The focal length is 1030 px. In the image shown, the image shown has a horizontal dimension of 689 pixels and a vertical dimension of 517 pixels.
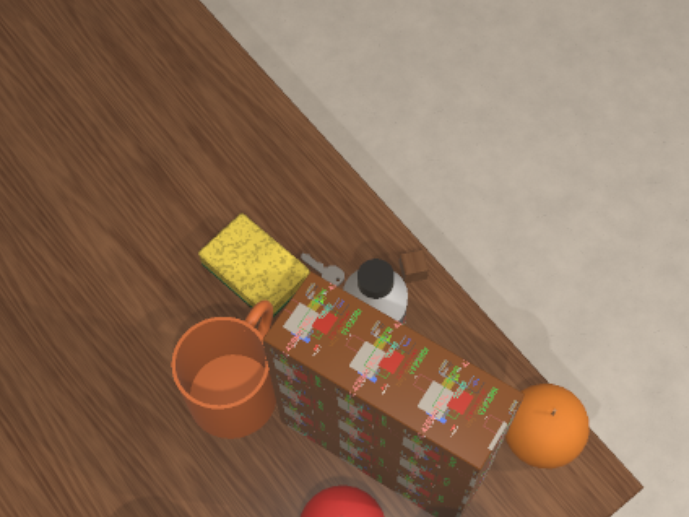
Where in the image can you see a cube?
(413, 265)

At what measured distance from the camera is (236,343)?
0.905 m

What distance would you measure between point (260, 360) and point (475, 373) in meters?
0.258

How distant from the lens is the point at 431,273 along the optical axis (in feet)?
3.176

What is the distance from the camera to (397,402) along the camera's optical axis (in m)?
0.705

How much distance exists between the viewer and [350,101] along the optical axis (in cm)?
209.3

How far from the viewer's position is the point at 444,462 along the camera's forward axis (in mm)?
718

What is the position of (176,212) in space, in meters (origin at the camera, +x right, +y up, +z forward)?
(-0.163, 0.045, 1.000)

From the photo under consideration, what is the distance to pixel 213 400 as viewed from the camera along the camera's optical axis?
2.990 ft

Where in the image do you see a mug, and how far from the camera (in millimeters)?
(226, 373), 923 millimeters

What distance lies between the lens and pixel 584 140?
204.6 centimetres

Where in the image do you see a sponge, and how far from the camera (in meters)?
[254,264], 0.946 meters

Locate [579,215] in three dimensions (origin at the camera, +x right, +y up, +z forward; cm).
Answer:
(44.9, 8.2, 197.3)

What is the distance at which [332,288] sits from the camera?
29.27 inches
